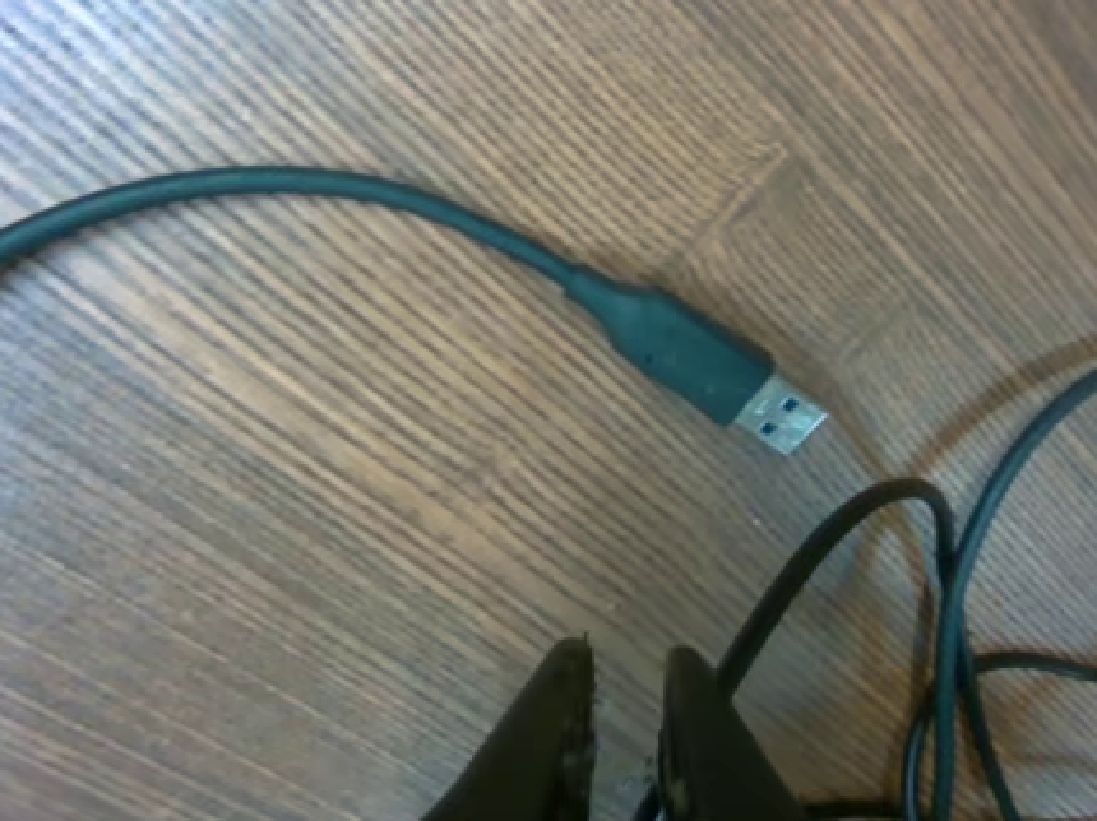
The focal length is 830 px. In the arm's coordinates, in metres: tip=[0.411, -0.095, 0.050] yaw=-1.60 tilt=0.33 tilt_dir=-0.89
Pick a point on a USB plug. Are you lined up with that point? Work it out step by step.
USB plug: pixel (690, 353)
Going straight down, the gripper lands at: (548, 501)
Error right in the picture ≈ 0.023 m
Error up in the picture ≈ 0.029 m
Picture right, in the arm's axes = (cos(yaw), sin(yaw)) = (cos(-1.60), sin(-1.60)) = (-0.029, -1.000)
Picture up, in the arm's axes = (-sin(yaw), cos(yaw)) = (1.000, -0.029)
Move = error right × picture right + error up × picture up = 0.023 × (-0.029, -1.000) + 0.029 × (1.000, -0.029) = (0.028, -0.024) m
Target = tip + move = (0.411, -0.095) + (0.028, -0.024) = (0.439, -0.119) m
Length of the move = √(0.028² + (-0.024)²) = 0.037 m
Lined up (within 0.02 m)? 0.037 ≥ 0.02, so no
